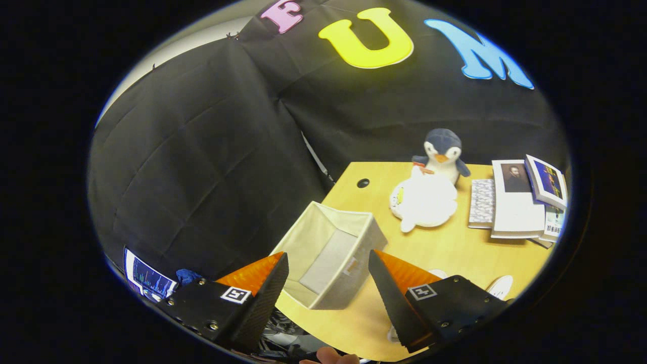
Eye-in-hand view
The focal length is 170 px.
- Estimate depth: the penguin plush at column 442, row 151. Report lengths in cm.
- 34.6 cm from the camera.
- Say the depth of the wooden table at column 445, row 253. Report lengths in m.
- Depth: 0.322 m.
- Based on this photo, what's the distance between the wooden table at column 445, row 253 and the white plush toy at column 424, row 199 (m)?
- It comes to 0.177 m.
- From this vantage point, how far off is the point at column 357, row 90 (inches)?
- I'd say 22.0 in.
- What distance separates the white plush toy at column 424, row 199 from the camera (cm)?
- Close to 36.7 cm.
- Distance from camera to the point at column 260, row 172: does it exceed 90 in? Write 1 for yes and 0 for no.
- 0
